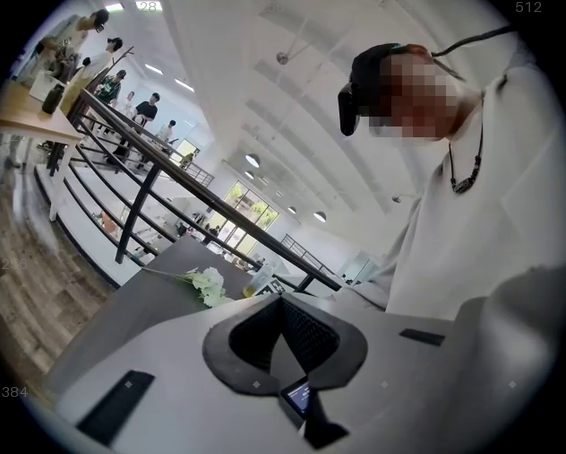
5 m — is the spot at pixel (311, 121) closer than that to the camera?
Yes

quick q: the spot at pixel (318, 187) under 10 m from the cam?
Yes

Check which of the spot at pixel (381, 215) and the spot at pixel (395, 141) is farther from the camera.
I think the spot at pixel (381, 215).

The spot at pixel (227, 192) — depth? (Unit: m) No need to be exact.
Estimated at 6.7 m.

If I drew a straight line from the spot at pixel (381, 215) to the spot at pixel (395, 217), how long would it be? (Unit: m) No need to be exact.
Close to 0.5 m.

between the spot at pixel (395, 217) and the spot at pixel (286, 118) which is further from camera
Looks like the spot at pixel (395, 217).

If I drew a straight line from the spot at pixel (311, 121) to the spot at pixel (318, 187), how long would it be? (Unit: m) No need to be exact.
Looks like 3.0 m.

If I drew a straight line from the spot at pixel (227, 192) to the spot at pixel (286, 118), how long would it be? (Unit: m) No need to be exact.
About 4.7 m.

